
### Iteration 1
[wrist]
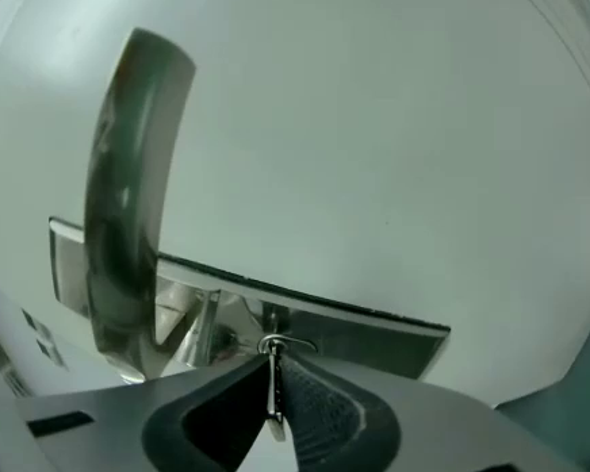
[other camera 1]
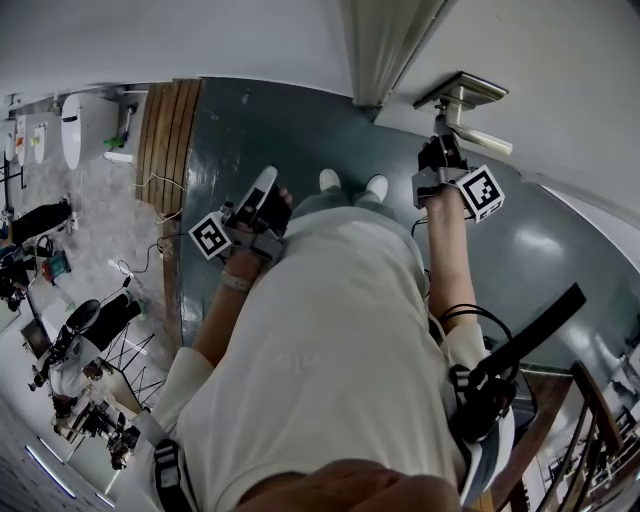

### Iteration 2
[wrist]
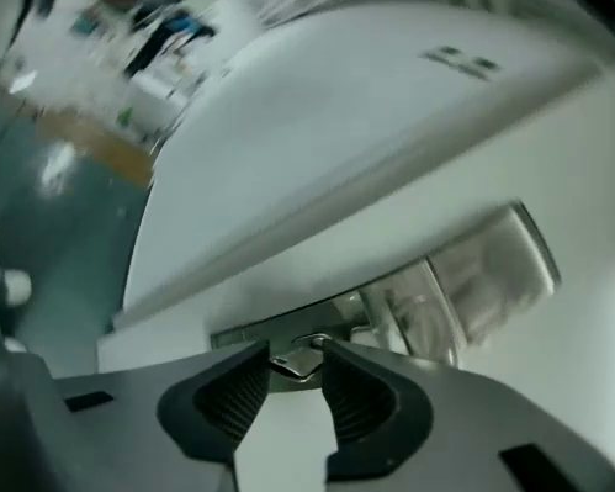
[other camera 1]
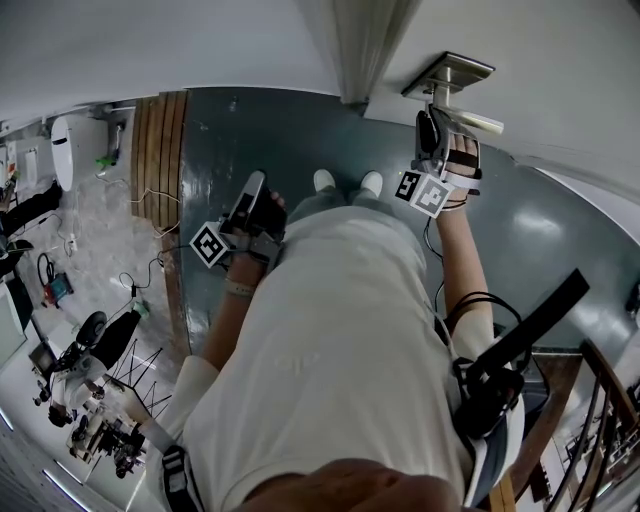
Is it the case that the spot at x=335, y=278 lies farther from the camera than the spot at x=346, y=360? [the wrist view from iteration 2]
Yes
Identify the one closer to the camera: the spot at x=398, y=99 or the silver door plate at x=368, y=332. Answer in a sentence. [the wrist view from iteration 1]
Between the spot at x=398, y=99 and the silver door plate at x=368, y=332, the lens is nearest to the spot at x=398, y=99.
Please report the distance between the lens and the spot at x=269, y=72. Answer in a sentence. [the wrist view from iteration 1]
The spot at x=269, y=72 lies at roughly 3.8 inches from the camera.
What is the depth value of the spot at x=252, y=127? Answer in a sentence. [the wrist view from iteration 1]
Relative to the camera, the spot at x=252, y=127 sits at a depth of 4.1 inches.
